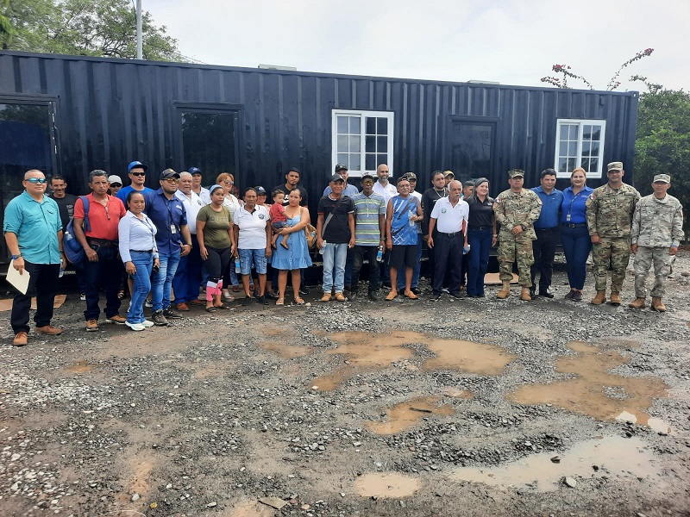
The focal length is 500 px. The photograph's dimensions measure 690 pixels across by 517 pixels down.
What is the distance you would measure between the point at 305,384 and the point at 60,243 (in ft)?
10.2

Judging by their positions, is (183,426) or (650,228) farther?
(650,228)

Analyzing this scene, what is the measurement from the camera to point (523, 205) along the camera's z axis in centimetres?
647

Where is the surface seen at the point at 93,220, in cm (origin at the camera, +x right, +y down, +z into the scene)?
(-251, -38, 503)

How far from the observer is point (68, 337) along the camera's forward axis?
5.00 meters

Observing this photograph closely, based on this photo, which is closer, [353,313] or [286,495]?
[286,495]

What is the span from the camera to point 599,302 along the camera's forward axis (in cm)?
639

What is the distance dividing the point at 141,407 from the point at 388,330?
2595mm

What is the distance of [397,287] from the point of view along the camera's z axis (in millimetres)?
7043

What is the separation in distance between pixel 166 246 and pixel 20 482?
3.24 meters

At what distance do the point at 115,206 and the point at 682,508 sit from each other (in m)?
5.14

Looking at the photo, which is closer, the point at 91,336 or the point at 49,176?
the point at 91,336

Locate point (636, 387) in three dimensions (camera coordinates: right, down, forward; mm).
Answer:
(2187, 969, 3779)

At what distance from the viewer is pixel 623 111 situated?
9258mm

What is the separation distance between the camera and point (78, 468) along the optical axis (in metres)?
2.63

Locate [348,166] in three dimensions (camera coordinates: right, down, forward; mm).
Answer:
(62, -1456, 7973)

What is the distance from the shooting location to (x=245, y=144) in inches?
289

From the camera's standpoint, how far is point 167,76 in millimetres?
6945

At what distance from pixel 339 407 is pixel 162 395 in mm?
1278

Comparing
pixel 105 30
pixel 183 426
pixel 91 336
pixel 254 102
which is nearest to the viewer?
pixel 183 426

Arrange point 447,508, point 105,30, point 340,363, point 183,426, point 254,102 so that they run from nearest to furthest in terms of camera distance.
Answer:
point 447,508, point 183,426, point 340,363, point 254,102, point 105,30

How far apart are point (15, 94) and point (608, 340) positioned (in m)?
7.48

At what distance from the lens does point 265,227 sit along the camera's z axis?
20.8ft
